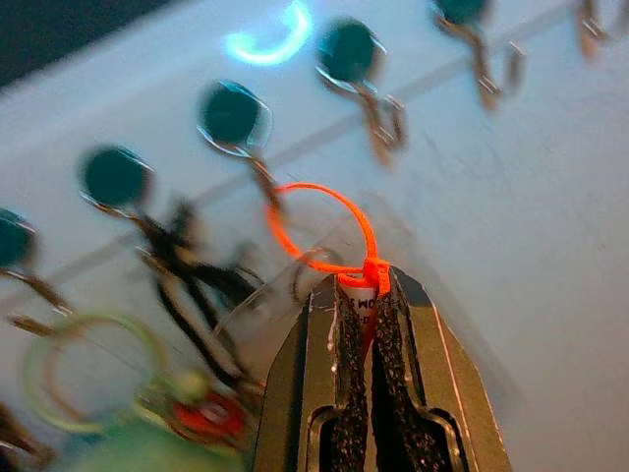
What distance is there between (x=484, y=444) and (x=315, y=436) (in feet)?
0.084

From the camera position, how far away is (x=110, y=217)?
5.54 inches

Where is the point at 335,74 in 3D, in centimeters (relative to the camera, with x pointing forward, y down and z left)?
(13.9, -5.6, -0.6)

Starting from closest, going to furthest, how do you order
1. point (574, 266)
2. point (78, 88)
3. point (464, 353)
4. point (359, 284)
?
point (464, 353), point (359, 284), point (78, 88), point (574, 266)

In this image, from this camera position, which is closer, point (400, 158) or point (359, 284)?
point (359, 284)

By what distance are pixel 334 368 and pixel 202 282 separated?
0.087 meters

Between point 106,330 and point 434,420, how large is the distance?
0.127m

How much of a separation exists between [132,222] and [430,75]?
0.118 m

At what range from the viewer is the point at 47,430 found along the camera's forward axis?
0.149 metres

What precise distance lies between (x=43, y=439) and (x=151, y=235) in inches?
3.44

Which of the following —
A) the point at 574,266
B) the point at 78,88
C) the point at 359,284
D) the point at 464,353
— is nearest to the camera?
the point at 464,353

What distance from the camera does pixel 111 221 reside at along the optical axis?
0.141 meters

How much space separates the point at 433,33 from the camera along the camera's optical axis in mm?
139

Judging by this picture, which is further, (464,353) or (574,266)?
(574,266)

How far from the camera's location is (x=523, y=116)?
0.490 feet

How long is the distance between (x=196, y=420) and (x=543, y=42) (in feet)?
0.604

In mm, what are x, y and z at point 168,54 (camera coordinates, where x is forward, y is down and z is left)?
(134, -61, 50)

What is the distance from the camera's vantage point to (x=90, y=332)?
0.147m

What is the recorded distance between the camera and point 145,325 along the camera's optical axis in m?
0.147

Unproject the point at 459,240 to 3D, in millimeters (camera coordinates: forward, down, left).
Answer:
(157, 2, -56)

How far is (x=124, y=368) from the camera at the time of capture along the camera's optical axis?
148 millimetres

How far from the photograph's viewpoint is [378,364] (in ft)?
0.267
